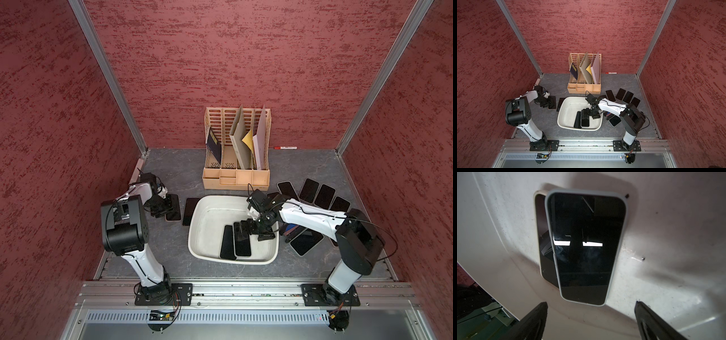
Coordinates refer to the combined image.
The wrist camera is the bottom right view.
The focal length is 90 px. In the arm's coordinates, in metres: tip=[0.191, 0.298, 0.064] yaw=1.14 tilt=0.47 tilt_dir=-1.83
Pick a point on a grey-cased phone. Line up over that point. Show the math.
Grey-cased phone: pixel (585, 244)
Going straight down, the gripper lands at: (603, 281)
Offset right in the image ≈ -0.023 m
Offset up in the image ≈ 0.048 m
Image right, in the arm's axes = (cos(yaw), sin(yaw)) = (cos(1.14), sin(1.14)) = (0.418, 0.909)
Image up, in the arm's axes = (-sin(yaw), cos(yaw)) = (-0.909, 0.418)
Move = offset right × image right + offset up × image up = -0.023 × (0.418, 0.909) + 0.048 × (-0.909, 0.418) = (-0.053, -0.001) m
Goal = tip + move = (0.191, 0.298) + (-0.053, -0.001) = (0.138, 0.297) m
Distance to move = √((-0.053)² + (-0.001)²) = 0.053 m
Lined up to begin with (within 0.02 m)? 0.053 ≥ 0.02, so no
